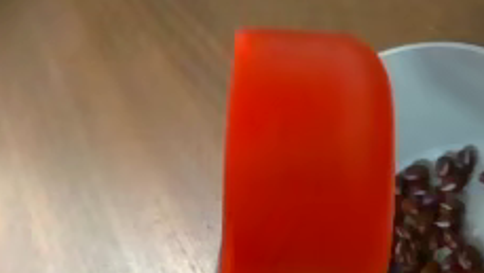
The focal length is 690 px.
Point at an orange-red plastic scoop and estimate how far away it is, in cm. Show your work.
Pixel: (311, 113)
Endpoints: (224, 216), (389, 228)
Apparent size = √((389 − 224)² + (228 − 216)²) = 165 px
True size ≈ 2.5 cm
Depth = focal length × true size / apparent size = 690 × 2.5 / 165 = 10.5 cm
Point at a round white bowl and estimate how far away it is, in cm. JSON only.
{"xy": [472, 98], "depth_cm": 20.0}
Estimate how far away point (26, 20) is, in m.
0.723
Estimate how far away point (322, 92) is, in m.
0.103
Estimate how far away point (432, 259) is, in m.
0.215
